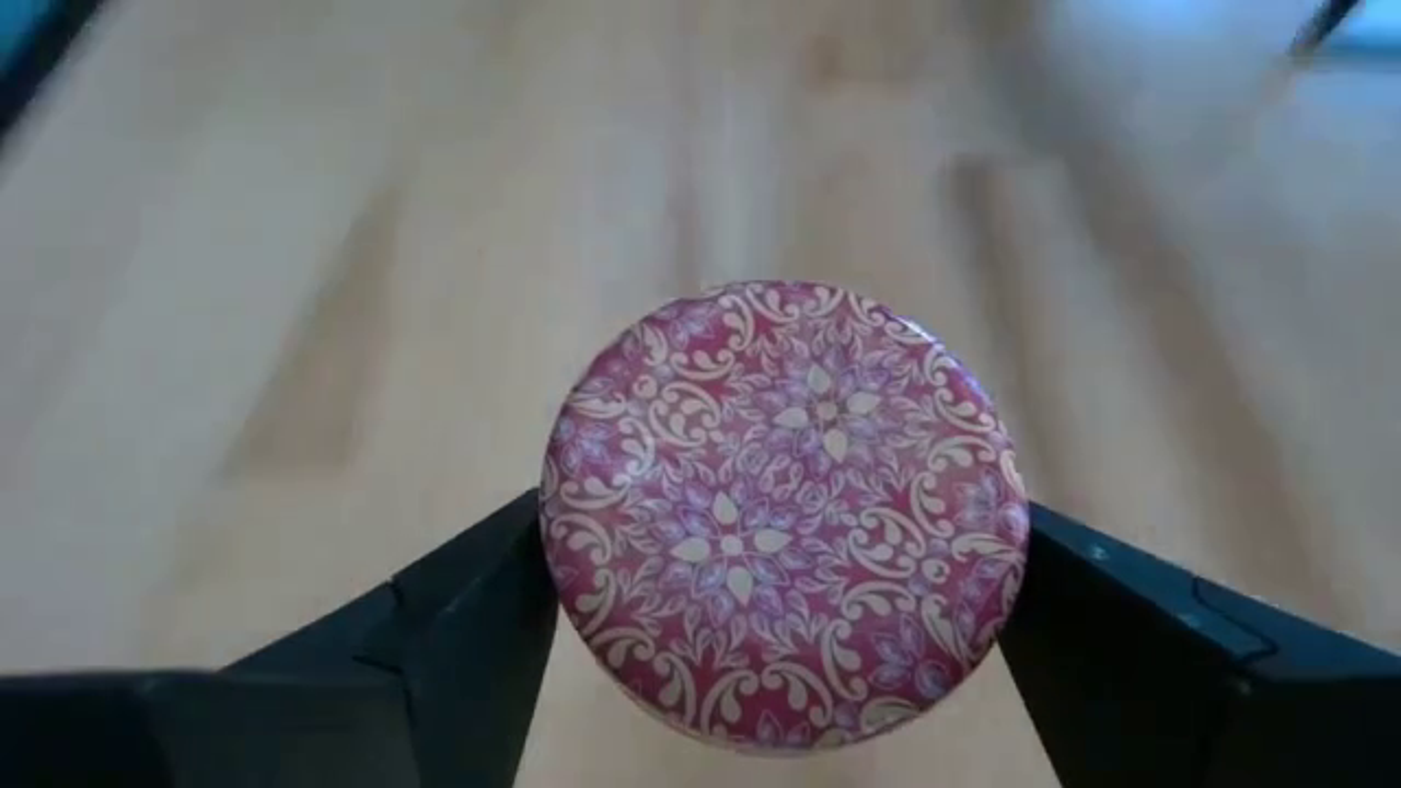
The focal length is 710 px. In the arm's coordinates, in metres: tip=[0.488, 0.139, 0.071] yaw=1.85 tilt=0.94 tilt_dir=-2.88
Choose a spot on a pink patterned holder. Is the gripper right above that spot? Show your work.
Pink patterned holder: at (784, 515)
Spot straight below the gripper: (785, 518)
Gap right in the image ≈ -0.003 m
Gap up in the image ≈ -0.011 m
Image right, in the arm's axes = (cos(yaw), sin(yaw)) = (cos(1.85), sin(1.85)) = (-0.276, 0.961)
Image up, in the arm's axes = (-sin(yaw), cos(yaw)) = (-0.961, -0.276)
Move = gap right × image right + gap up × image up = -0.003 × (-0.276, 0.961) + (-0.011) × (-0.961, -0.276) = (0.011, 0.000) m
Target = tip + move = (0.488, 0.139) + (0.011, 0.000) = (0.499, 0.139) m
Length of the move = √(0.011² + 0.000²) = 0.011 m
Lined up (within 0.02 m)? 0.011 < 0.02, so yes
